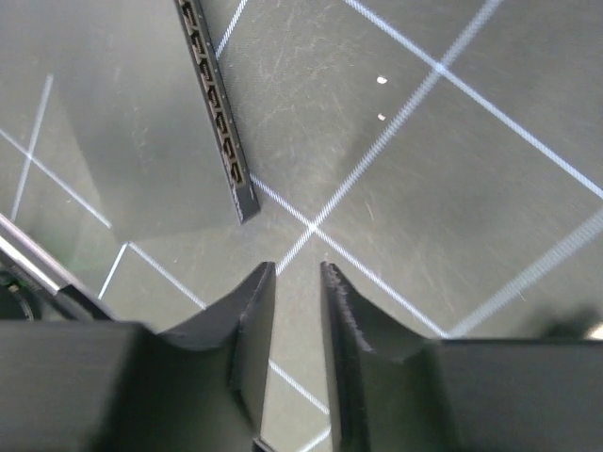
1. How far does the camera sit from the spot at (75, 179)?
Around 0.277 m
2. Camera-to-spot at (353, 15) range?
Around 0.179 m
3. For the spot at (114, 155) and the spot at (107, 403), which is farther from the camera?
The spot at (114, 155)
